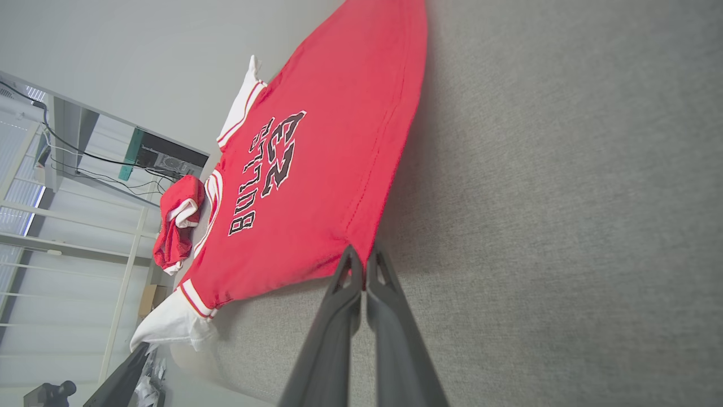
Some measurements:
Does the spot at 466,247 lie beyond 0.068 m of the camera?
yep
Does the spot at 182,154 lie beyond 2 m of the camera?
nope
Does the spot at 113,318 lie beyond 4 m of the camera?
nope
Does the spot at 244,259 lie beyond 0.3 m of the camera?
nope
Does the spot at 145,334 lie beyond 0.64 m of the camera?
nope
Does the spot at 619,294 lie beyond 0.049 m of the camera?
yep
